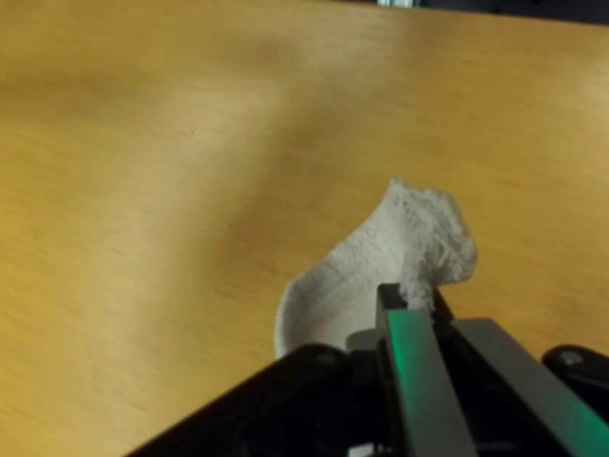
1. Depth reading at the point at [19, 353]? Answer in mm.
385 mm
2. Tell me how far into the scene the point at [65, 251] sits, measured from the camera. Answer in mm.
378 mm
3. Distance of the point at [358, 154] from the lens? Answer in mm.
309 mm
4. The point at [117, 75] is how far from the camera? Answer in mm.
373 mm
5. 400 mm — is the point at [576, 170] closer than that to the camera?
yes
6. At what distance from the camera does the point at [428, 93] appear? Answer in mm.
298 mm
